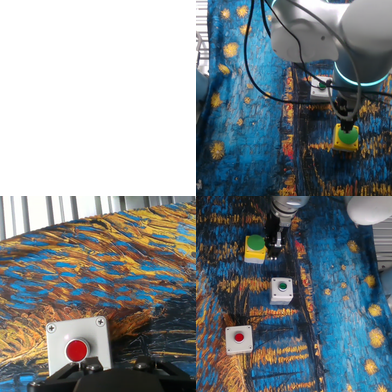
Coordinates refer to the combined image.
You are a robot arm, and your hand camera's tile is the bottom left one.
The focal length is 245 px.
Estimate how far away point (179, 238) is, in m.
0.398
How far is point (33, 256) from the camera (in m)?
0.389
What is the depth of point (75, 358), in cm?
28.2
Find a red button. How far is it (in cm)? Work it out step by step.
Location: (76, 350)
Endpoints: (65, 350), (88, 350)
Apparent size = 88 - 65 = 23 px
True size ≈ 2.6 cm
Distance from the camera = focal length · true size / apparent size = 245 · 2.6 / 23 = 27.7 cm
